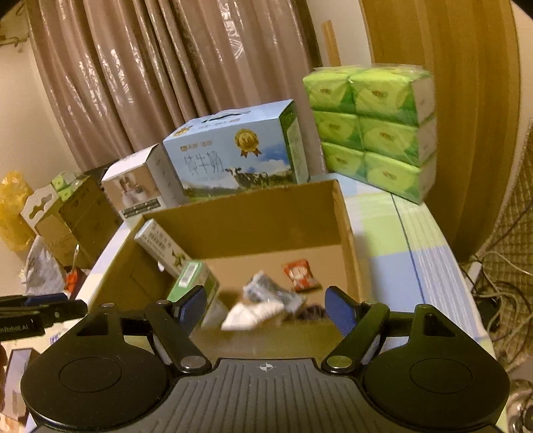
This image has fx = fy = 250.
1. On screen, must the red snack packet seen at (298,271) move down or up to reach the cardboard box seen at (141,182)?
up
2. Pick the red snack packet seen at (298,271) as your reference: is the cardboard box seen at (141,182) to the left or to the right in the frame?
left
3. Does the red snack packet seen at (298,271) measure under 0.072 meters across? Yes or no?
yes
